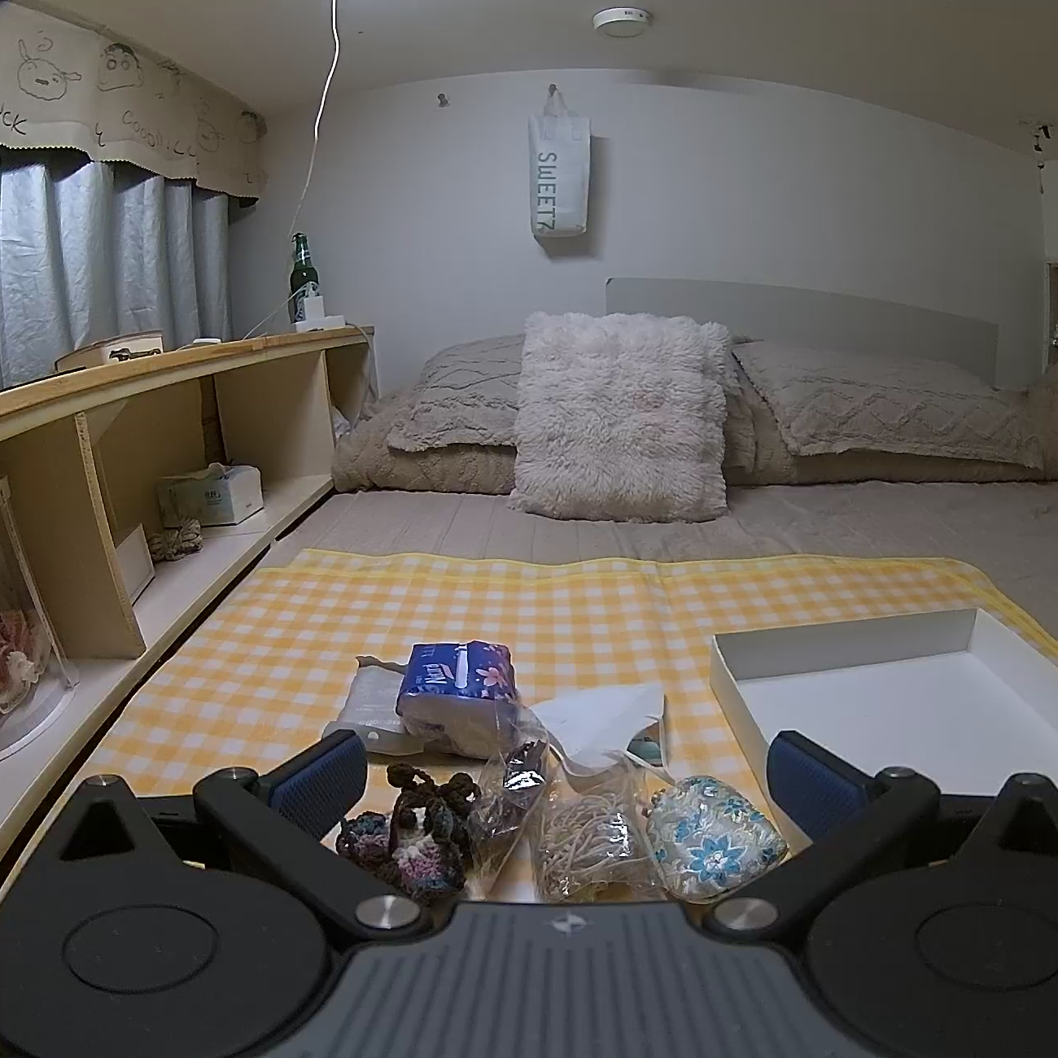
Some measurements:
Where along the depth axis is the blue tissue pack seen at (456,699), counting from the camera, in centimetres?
41.9 centimetres.
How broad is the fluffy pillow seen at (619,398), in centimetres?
34.5 centimetres.
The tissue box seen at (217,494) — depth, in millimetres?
828 millimetres.
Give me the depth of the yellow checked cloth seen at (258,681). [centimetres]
51.0 centimetres.
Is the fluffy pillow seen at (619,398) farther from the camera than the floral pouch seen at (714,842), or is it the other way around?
The fluffy pillow.
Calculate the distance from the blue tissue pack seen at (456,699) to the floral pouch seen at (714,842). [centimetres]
20.2 centimetres.
